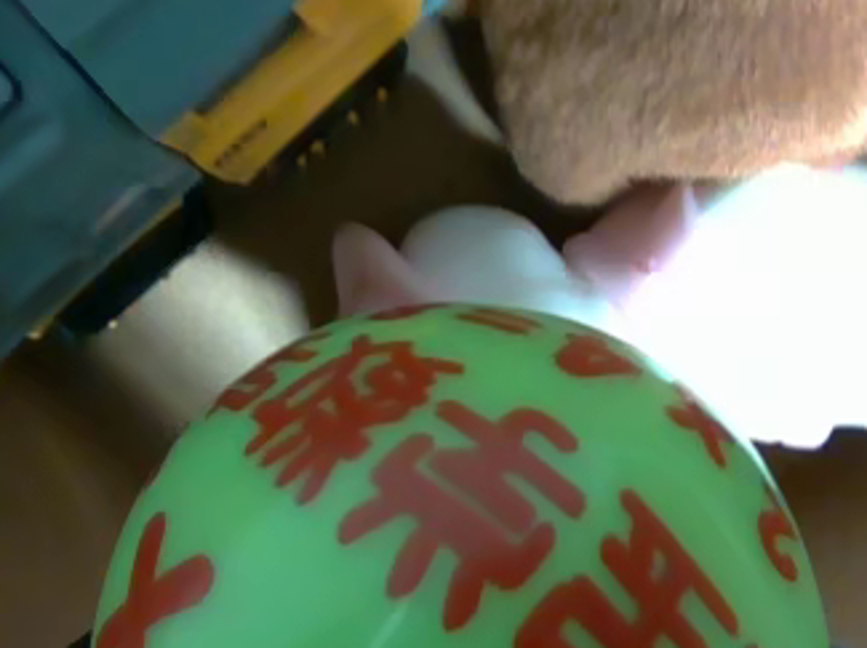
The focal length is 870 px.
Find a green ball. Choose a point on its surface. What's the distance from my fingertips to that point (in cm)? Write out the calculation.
Where the fingertips would meet: pixel (433, 632), depth ≈ 9.5 cm
Green ball: pixel (457, 601), depth ≈ 6.0 cm
Ahead = object depth − fingertip depth = 6.0 − 9.5 = -3.5 cm
Right of the fingertips ≈ 0.2 cm
Down from the fingertips ≈ -1.5 cm
Distance = √(ahead² + right² + down²) = √((-3.5)² + 0.2² + (-1.5)²) = 3.8 cm
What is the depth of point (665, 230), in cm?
13.6
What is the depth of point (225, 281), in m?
0.166
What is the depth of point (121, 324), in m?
0.164
